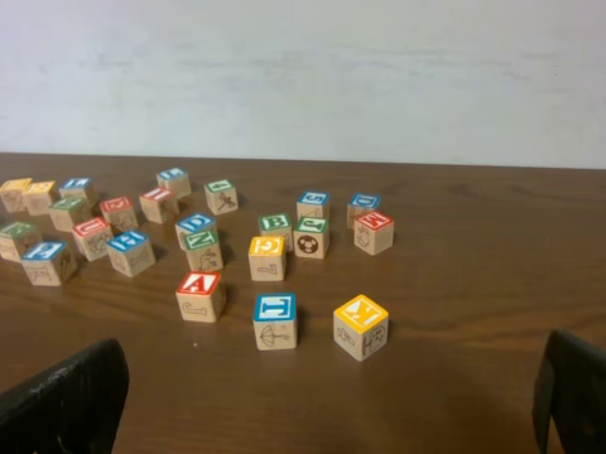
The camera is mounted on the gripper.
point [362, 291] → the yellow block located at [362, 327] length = 8 centimeters
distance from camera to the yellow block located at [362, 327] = 29 centimeters
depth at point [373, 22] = 52 centimeters
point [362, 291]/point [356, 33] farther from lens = point [356, 33]
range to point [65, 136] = 68 centimeters
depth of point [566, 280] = 36 centimeters
